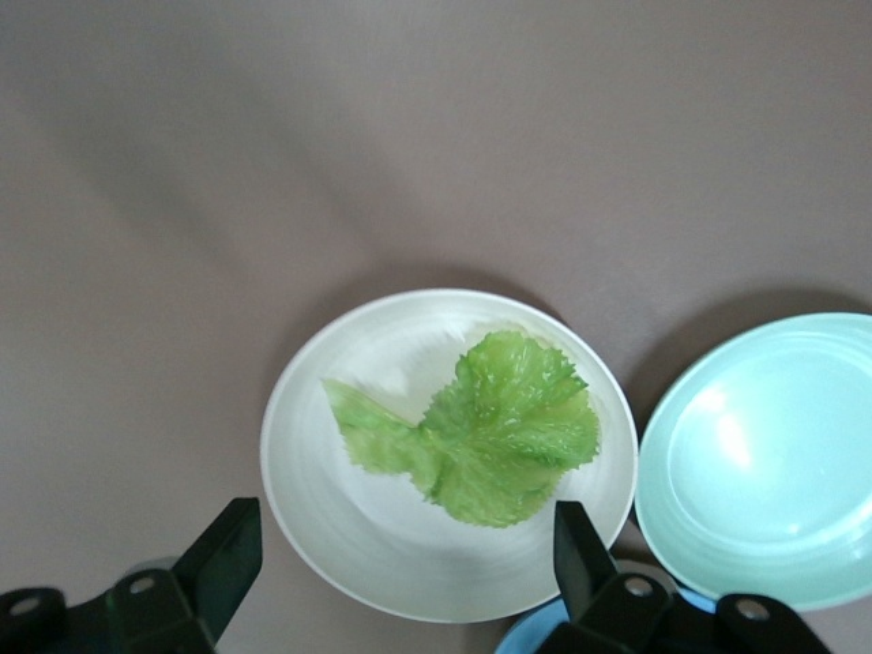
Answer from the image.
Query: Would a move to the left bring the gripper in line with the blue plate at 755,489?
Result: no
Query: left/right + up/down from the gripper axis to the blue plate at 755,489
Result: You'd move 21.1 cm to the right and 5.3 cm down.
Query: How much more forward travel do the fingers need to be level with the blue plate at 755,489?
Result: 16.7 cm more.
